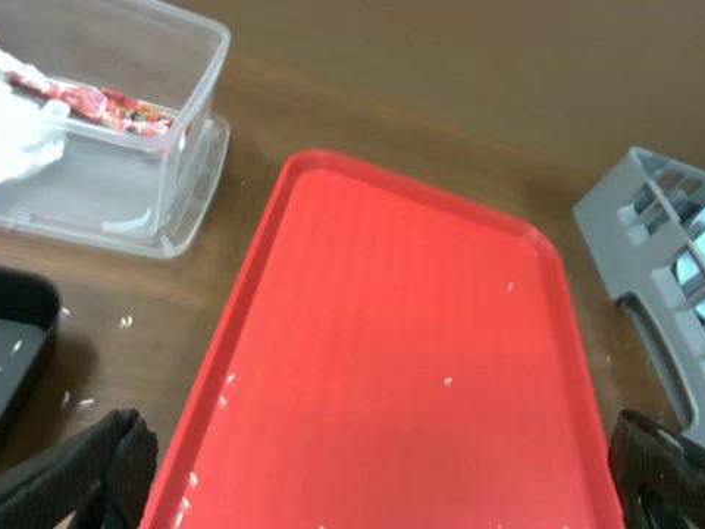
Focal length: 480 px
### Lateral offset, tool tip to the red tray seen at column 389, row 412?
Right: 0.2 inches

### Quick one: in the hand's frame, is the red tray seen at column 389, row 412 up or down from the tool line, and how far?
Down: 6.6 inches

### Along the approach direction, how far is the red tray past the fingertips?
7.3 inches

